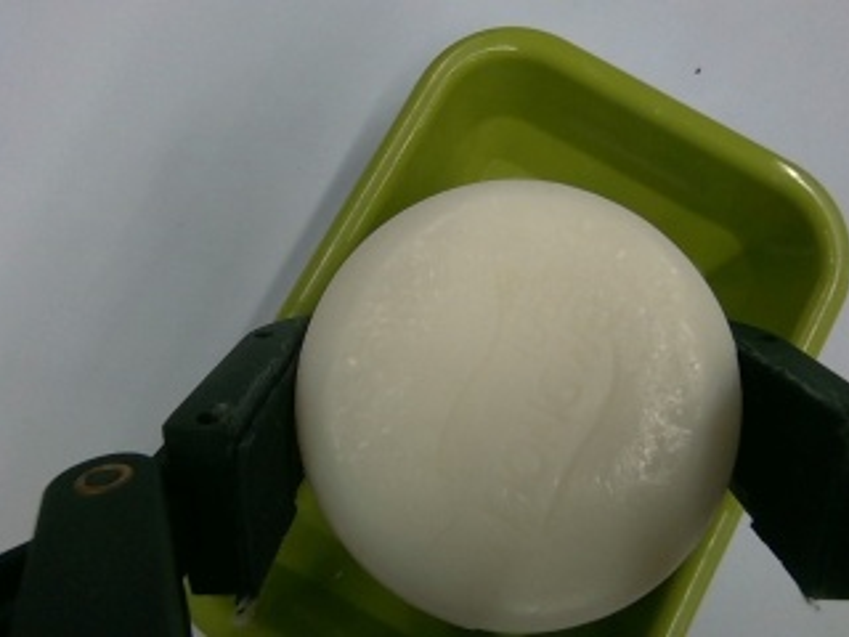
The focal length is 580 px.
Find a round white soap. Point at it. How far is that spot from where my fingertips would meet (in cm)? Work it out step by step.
Where the fingertips would meet: pixel (505, 357), depth ≈ 11.4 cm
Round white soap: pixel (521, 391), depth ≈ 7.5 cm
Forward = object depth - fingertip depth = 7.5 - 11.4 = -3.9 cm
Right of the fingertips ≈ -0.1 cm
Down from the fingertips ≈ 0.2 cm
Straight-line distance = √(forward² + right² + down²) = √((-3.9)² + (-0.1)² + 0.2²) = 3.9 cm
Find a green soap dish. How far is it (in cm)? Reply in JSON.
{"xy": [521, 110], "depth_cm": 13.1}
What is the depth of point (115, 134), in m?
0.149
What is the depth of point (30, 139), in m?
0.148
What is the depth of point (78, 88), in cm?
15.0
